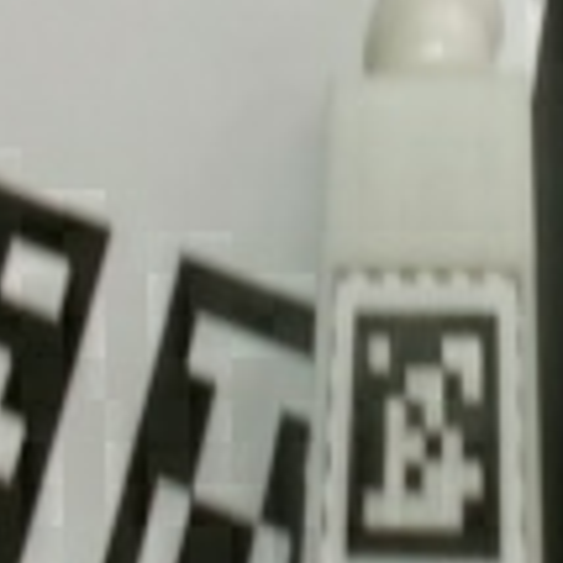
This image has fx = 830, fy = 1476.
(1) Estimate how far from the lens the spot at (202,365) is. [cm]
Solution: roughly 15.2 cm
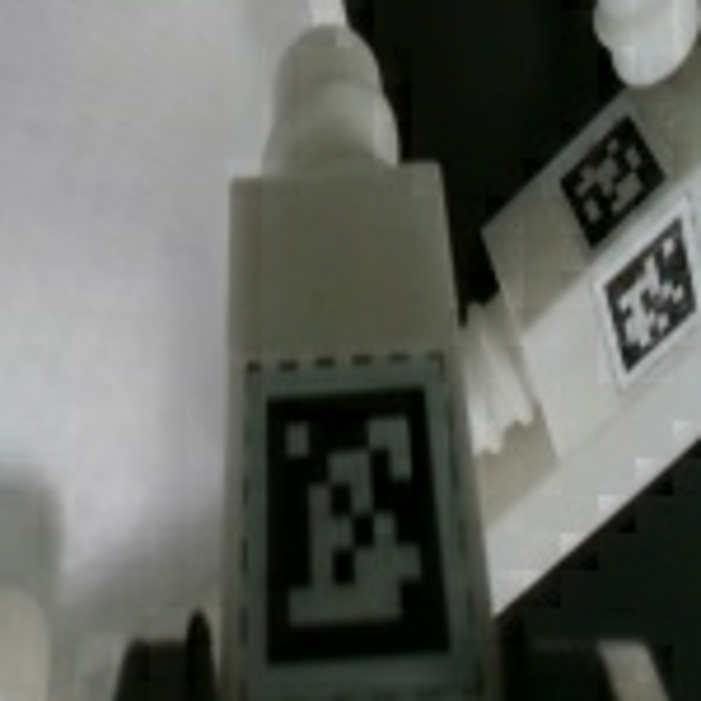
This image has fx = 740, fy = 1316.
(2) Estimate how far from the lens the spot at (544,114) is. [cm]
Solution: roughly 20.6 cm
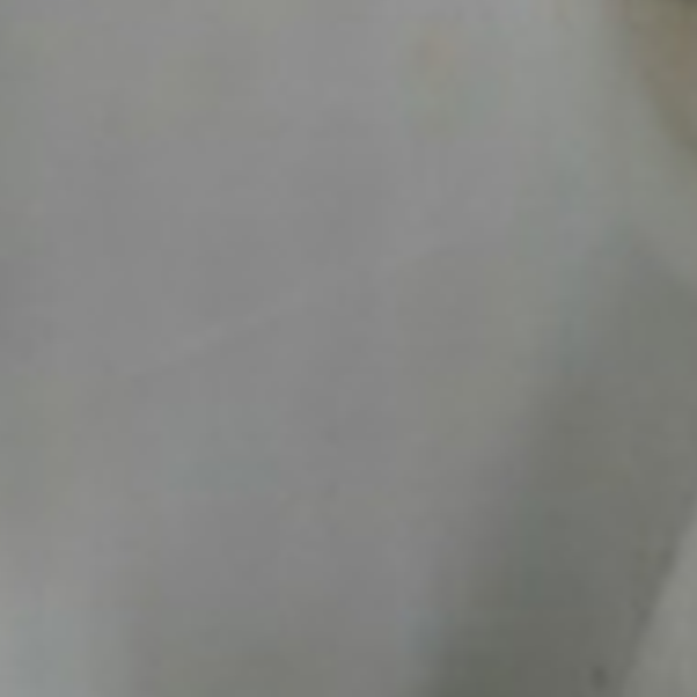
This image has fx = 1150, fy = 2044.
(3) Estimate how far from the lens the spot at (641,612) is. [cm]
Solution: roughly 9.8 cm
